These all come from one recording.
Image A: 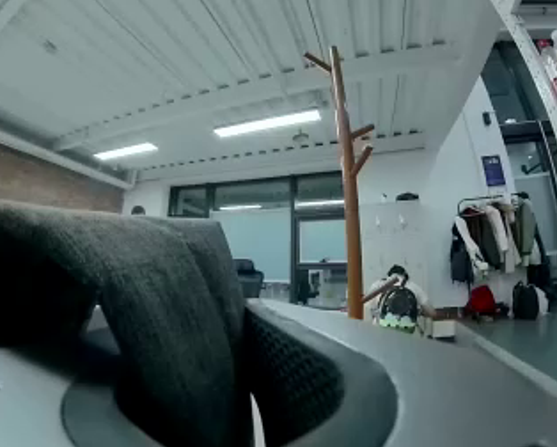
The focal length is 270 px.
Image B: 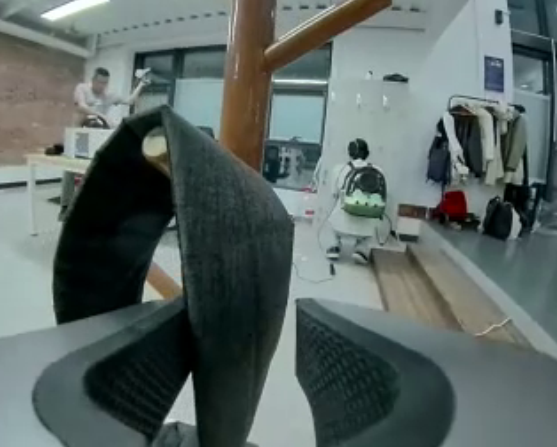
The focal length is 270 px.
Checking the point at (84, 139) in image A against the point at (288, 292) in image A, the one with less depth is the point at (84, 139) in image A.
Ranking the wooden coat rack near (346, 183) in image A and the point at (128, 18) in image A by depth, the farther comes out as the point at (128, 18) in image A.
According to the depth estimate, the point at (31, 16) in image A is 1.2 meters from the camera.
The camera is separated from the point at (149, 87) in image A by 2.5 meters.
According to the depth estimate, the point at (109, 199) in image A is 4.6 meters from the camera.
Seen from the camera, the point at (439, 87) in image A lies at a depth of 2.6 meters.
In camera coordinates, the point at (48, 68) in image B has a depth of 2.9 meters.
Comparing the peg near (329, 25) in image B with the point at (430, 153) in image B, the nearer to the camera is the peg near (329, 25) in image B.
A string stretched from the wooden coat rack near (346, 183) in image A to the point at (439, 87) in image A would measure 3.0 meters.
